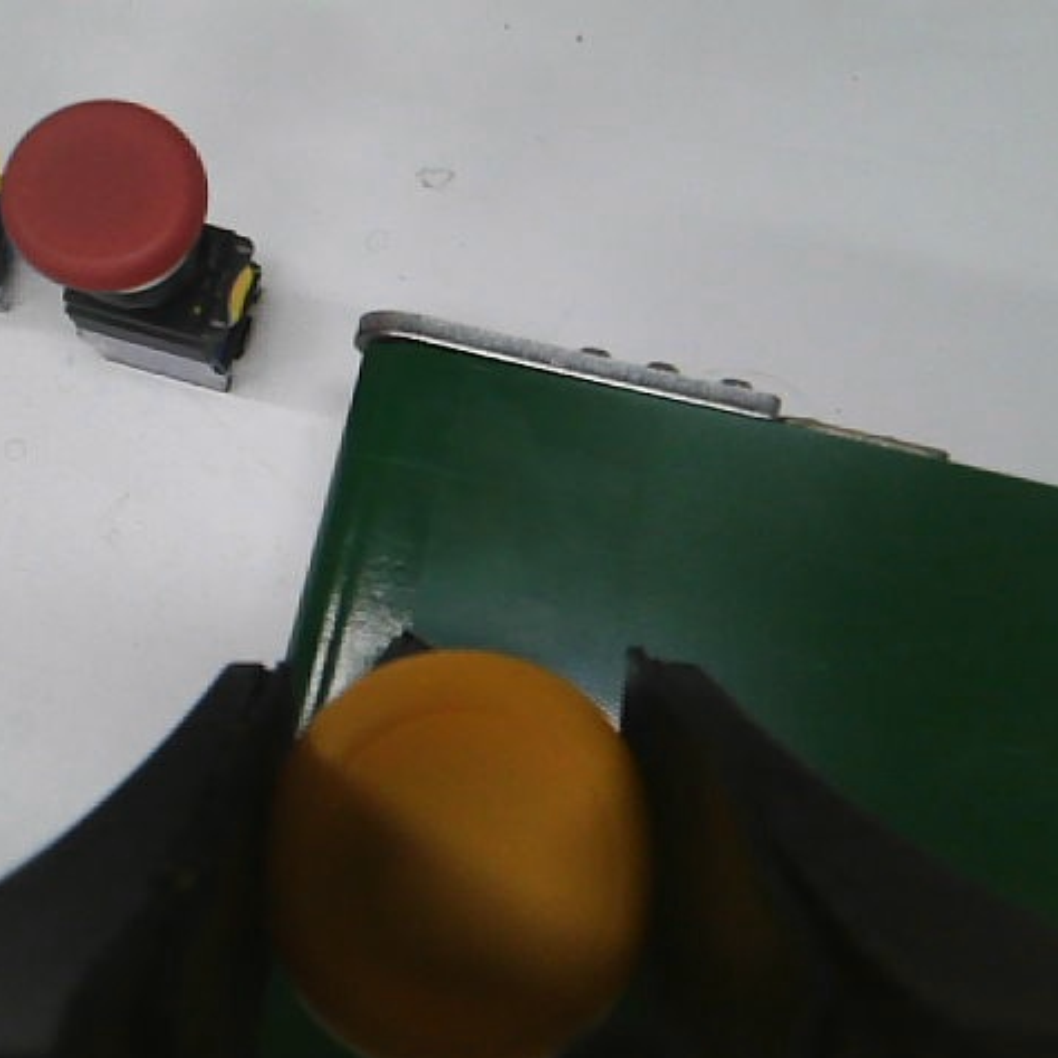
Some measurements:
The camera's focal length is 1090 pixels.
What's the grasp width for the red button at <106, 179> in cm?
3.7cm.
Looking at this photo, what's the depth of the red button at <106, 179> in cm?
20.5cm.
